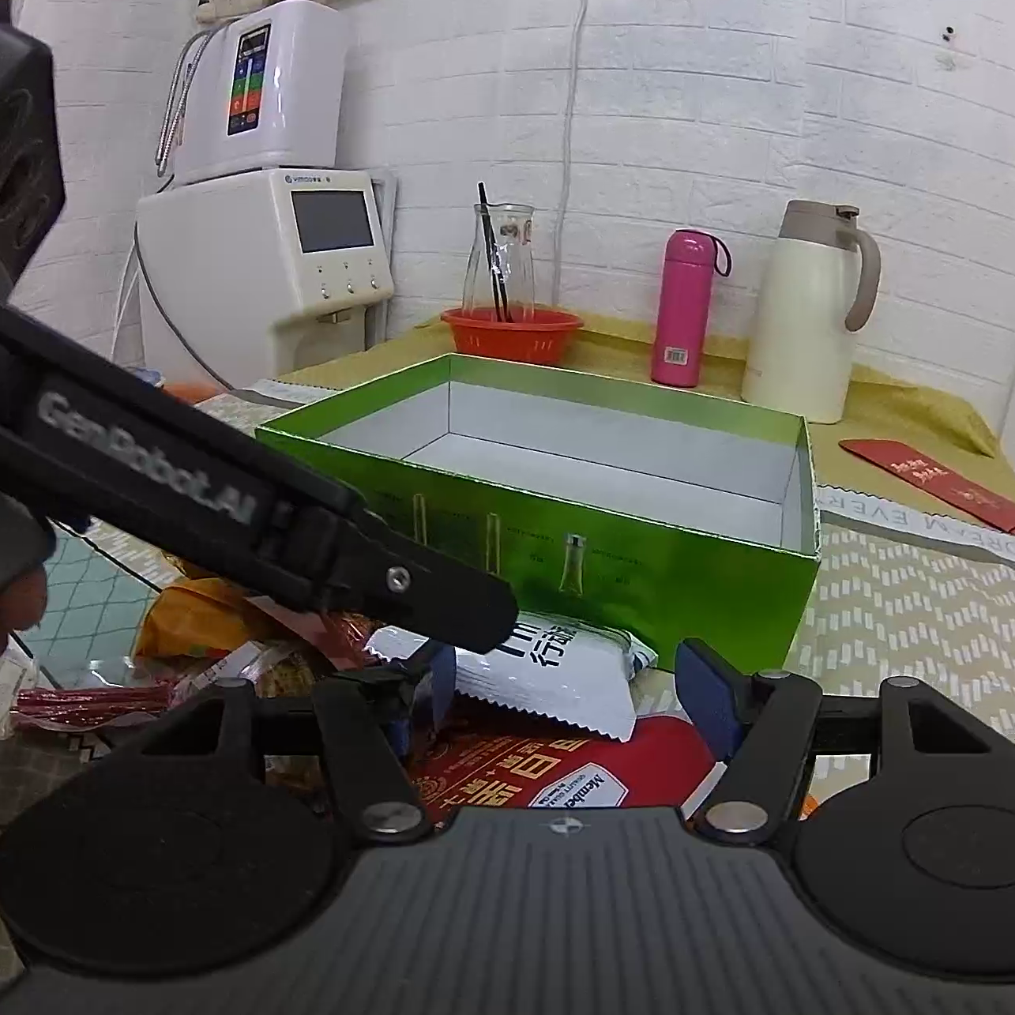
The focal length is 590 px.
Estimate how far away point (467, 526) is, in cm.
25.1
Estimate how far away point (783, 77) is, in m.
0.588
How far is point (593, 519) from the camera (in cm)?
22.7
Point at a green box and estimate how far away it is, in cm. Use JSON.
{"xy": [690, 539], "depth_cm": 21.6}
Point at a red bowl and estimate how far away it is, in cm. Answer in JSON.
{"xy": [536, 339], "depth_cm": 69.1}
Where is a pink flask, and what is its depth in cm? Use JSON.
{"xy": [690, 268], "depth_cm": 67.1}
